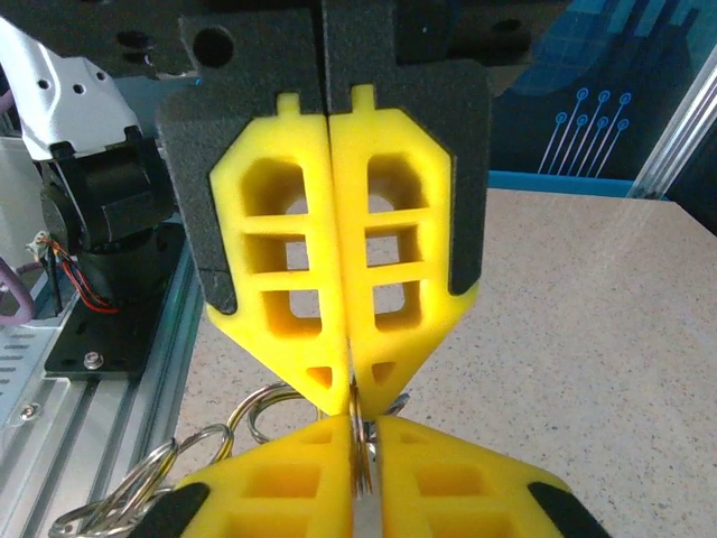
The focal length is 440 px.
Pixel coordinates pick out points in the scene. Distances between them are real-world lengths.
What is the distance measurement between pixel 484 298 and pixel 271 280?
16.42 inches

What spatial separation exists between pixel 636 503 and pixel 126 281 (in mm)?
433

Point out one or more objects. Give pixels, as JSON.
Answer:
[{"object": "keyring", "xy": [360, 448]}]

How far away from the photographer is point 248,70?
0.218 feet

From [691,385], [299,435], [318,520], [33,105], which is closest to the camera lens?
[318,520]

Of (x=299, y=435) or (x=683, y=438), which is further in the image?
(x=683, y=438)

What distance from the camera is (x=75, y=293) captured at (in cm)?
39.7

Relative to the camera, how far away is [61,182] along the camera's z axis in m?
0.289

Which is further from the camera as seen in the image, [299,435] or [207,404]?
[207,404]

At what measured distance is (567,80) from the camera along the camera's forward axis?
641 mm

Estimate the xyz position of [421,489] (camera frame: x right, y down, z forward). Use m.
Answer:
(0.009, 0.033, 0.067)

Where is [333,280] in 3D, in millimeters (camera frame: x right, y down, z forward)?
(-5, 1, 79)

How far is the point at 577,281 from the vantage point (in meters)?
0.513

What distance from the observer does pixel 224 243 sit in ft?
0.248

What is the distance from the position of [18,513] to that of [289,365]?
29.0 cm

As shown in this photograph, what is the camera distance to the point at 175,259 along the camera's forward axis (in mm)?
442

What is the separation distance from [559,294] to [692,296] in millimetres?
179

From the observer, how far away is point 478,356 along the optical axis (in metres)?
0.405
